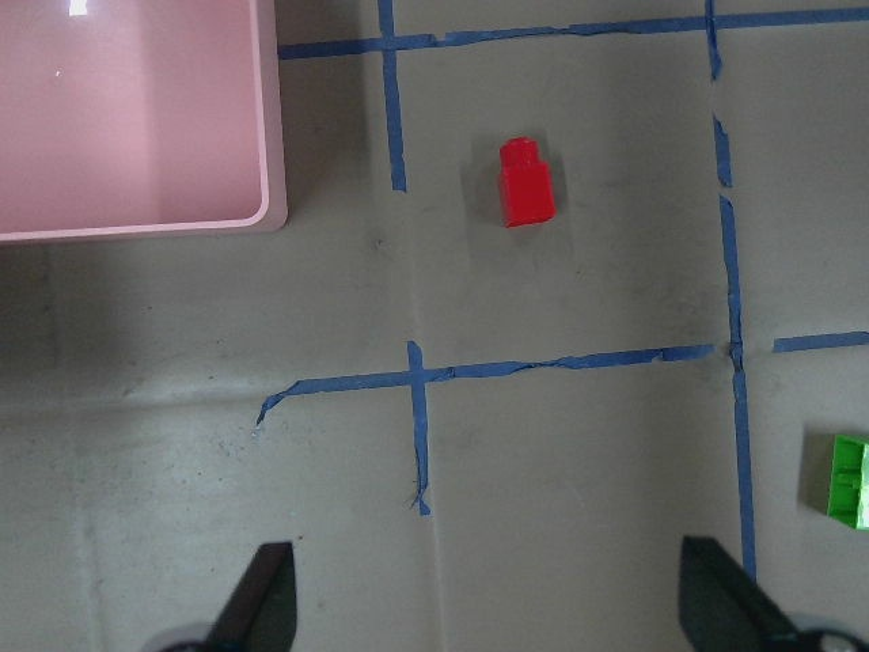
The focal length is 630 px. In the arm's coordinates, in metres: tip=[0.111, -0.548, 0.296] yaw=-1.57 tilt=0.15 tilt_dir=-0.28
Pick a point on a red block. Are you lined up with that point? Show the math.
Red block: at (524, 185)
Where the gripper would land: (439, 418)
Offset right in the image: about 0.059 m
Offset up in the image: about 0.159 m
Image right, in the arm's axes = (cos(yaw), sin(yaw)) = (cos(-1.57), sin(-1.57)) = (0.001, -1.000)
Image up, in the arm's axes = (-sin(yaw), cos(yaw)) = (1.000, 0.001)
Move = offset right * image right + offset up * image up = 0.059 * (0.001, -1.000) + 0.159 * (1.000, 0.001) = (0.159, -0.059) m
New position = tip + move = (0.111, -0.548) + (0.159, -0.059) = (0.270, -0.607) m
Length of the move = sqrt(0.159^2 + (-0.059)^2) = 0.170 m
Lined up (within 0.02 m)? 0.170 >= 0.02, so no
